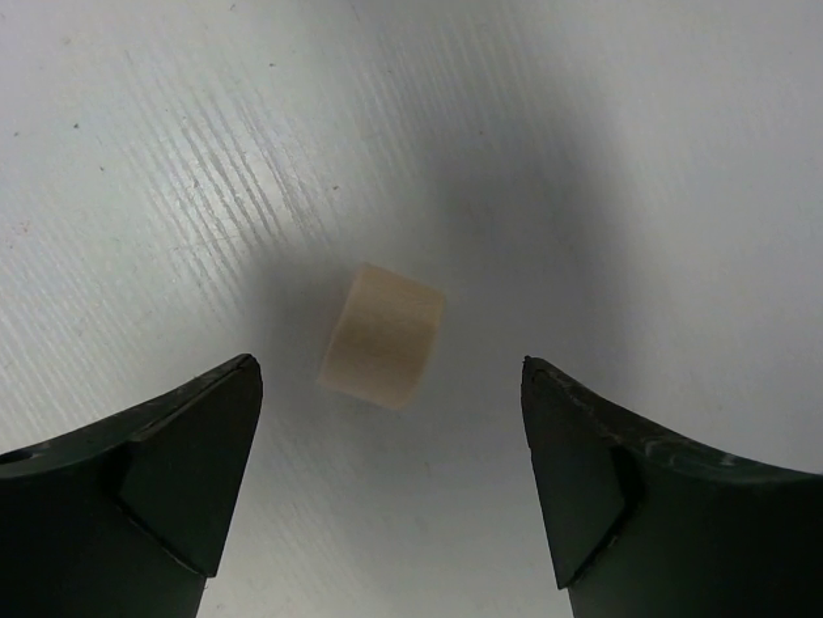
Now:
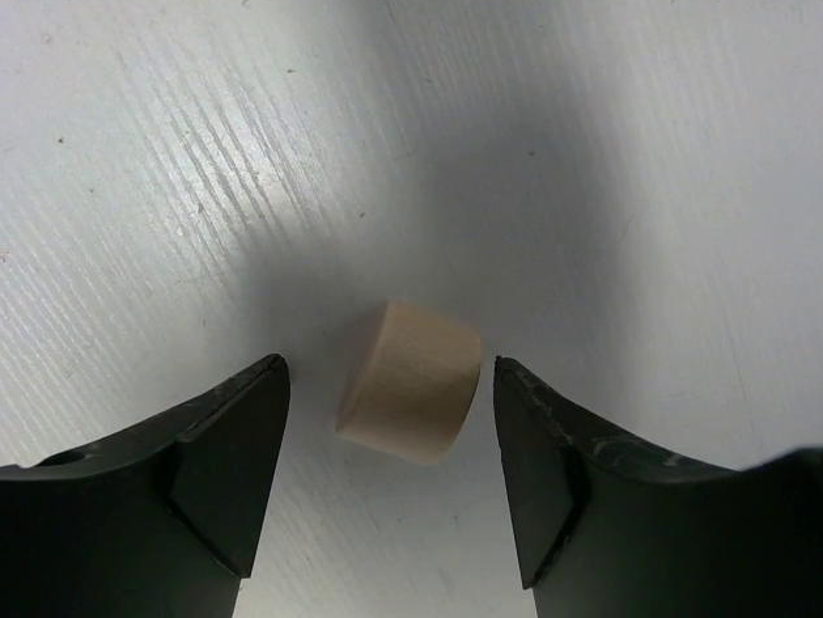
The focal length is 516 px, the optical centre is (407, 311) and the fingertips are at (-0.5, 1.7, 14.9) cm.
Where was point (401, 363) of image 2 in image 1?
[370, 312]
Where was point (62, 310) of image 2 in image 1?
[74, 275]
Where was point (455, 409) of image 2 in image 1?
[419, 352]
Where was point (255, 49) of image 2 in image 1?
[242, 46]
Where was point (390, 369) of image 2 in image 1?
[361, 317]
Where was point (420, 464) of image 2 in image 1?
[390, 407]
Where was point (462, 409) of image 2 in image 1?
[425, 352]
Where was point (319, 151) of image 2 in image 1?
[297, 132]
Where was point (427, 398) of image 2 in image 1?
[393, 344]
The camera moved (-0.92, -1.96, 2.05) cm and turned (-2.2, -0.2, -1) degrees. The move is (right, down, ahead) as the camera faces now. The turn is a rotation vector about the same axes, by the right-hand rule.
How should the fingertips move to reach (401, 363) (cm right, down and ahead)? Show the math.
Same point in image 1: (370, 312)
Lens distortion: small
With the camera's turn undone = (370, 312) rotated by (2.2, 0.2, 1) degrees = (372, 292)
Parallax in y = 292 − 363 = -71 px
Pixels from centre = 292 − 311 = -19 px
Depth = (focal length × move down − pixels from centre × move ahead) / parallax = (516 × (-1.96) − (-19) × 2.05) / (-71) = (-1011.36 − (-38.95)) / (-71) = -972.41 / (-71) = 13.7 cm
Right of the camera = (x − centre x) × depth / focal length = (401 − 407) × 13.7 / 516 = -0.2 cm
Down from the camera = (y − centre y) × depth / focal length = (363 − 311) × 13.7 / 516 = 1.4 cm
From the fingertips = (right, down, depth) − fingertips = (-0.2, 1.4, 13.7) − (-0.5, 1.7, 14.9) = (0.3, -0.3, -1.2) cm
If I closed now, would that point be between the fingertips? maybe
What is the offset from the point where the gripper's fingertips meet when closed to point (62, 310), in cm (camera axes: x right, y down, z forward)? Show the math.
Same point in image 1: (74, 275)
Lens distortion: small
With the camera's turn undone = (74, 275) rotated by (2.2, 0.2, 1) degrees = (76, 249)
Parallax in y = 249 − 310 = -61 px
Pixels from centre = 249 − 311 = -62 px
Depth = (focal length × move down − pixels from centre × move ahead) / parallax = (516 × (-1.96) − (-62) × 2.05) / (-61) = (-1011.36 − (-127.1)) / (-61) = -884.26 / (-61) = 14.5 cm
Right of the camera = (x − centre x) × depth / focal length = (62 − 407) × 14.5 / 516 = -9.7 cm
Down from the camera = (y − centre y) × depth / focal length = (310 − 311) × 14.5 / 516 = 0.0 cm
From the fingertips = (right, down, depth) − fingertips = (-9.7, 0.0, 14.5) − (-0.5, 1.7, 14.9) = (-9.2, -1.7, -0.4) cm
If I closed now, would that point be between the fingertips? no
